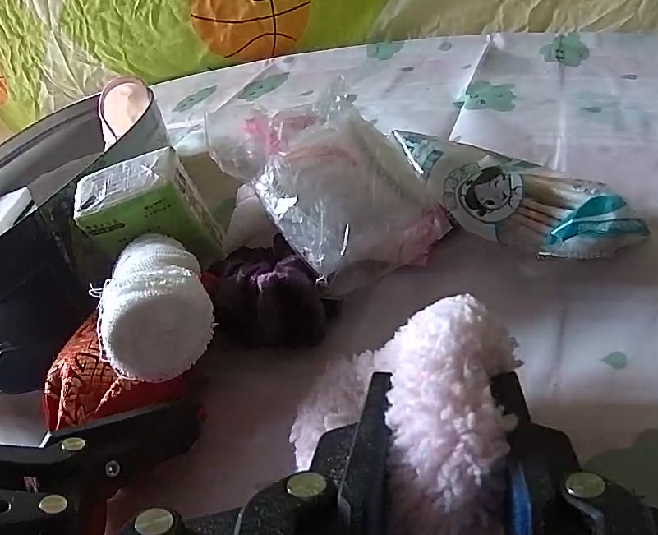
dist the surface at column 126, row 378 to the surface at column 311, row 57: 43 centimetres
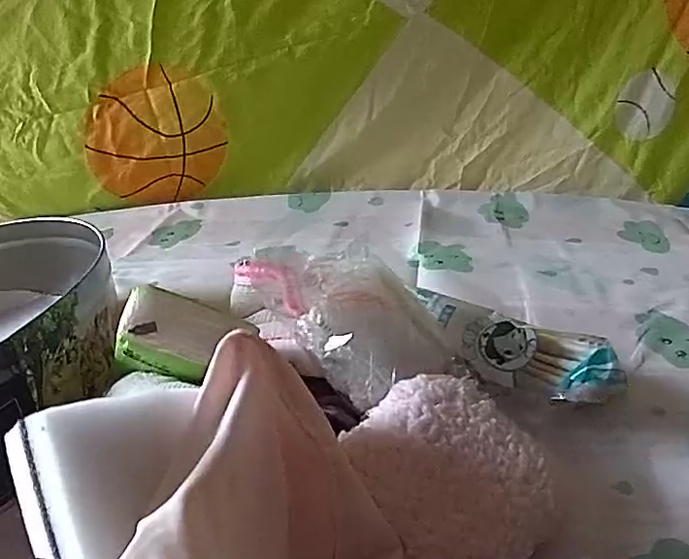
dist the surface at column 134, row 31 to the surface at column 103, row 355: 35 centimetres
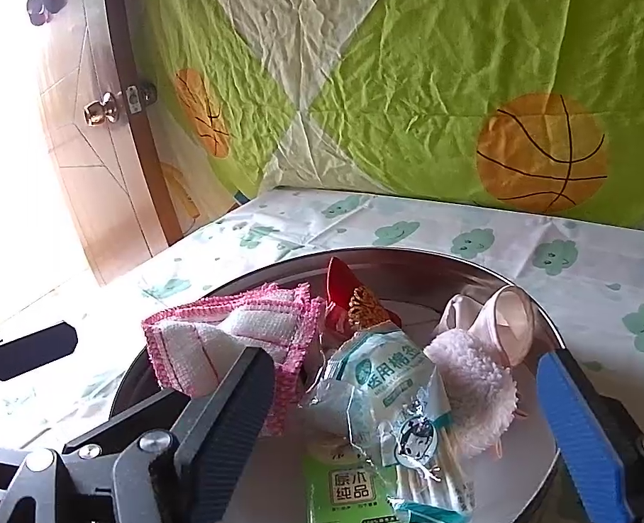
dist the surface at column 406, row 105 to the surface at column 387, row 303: 24 centimetres
